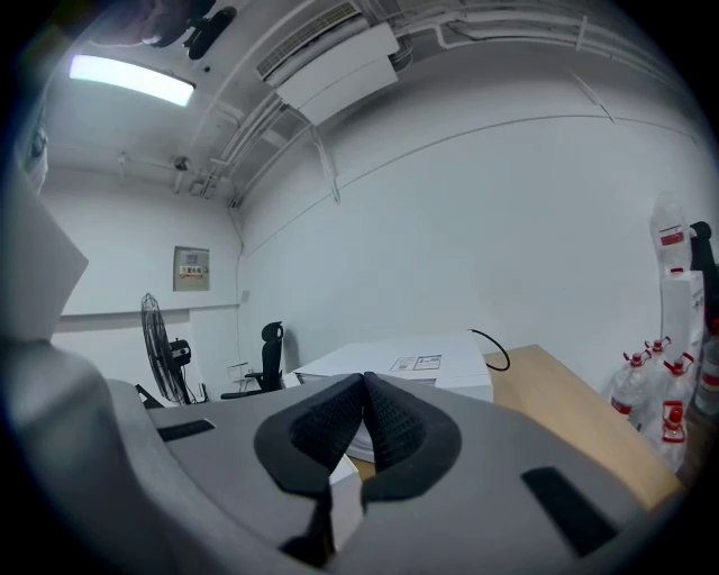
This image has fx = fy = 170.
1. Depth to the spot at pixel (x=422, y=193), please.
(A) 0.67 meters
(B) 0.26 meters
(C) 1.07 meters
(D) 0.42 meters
(C) 1.07 meters
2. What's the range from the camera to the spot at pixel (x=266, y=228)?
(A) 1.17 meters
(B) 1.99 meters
(B) 1.99 meters
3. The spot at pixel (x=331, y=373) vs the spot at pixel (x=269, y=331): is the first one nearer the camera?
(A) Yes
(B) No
(A) Yes
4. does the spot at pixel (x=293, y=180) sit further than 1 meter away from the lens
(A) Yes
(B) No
(A) Yes
